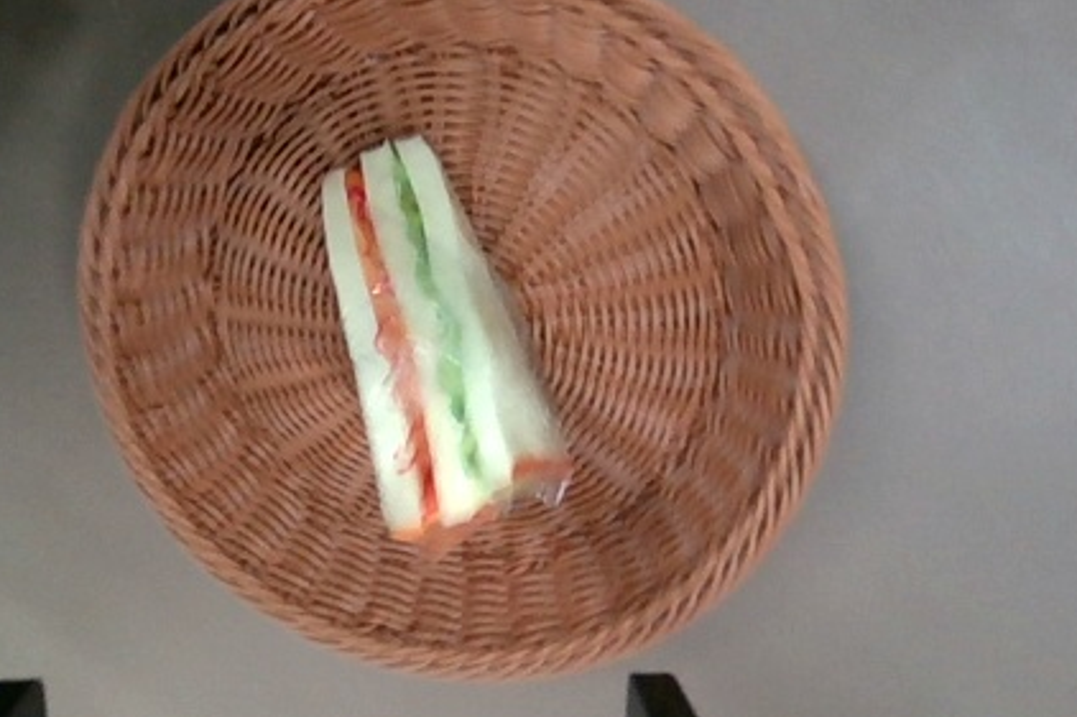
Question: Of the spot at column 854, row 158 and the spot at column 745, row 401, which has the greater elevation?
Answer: Of the spot at column 854, row 158 and the spot at column 745, row 401, the spot at column 745, row 401 is higher.

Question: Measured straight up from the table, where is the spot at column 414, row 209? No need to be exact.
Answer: Measured up from the table, the spot at column 414, row 209 is at 49 millimeters.

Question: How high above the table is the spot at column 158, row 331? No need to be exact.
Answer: Measured up from the table, the spot at column 158, row 331 is at 34 millimeters.

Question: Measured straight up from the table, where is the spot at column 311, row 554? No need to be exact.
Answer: The spot at column 311, row 554 is 31 millimeters above the table.

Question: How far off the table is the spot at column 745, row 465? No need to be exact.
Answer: Measured up from the table, the spot at column 745, row 465 is at 41 millimeters.

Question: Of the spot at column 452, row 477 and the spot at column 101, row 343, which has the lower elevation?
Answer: The one that's lower is the spot at column 101, row 343.

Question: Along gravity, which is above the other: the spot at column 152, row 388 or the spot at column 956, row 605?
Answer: Of the spot at column 152, row 388 and the spot at column 956, row 605, the spot at column 152, row 388 is higher.

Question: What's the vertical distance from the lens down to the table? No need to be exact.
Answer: The camera is 402 millimeters above the table.

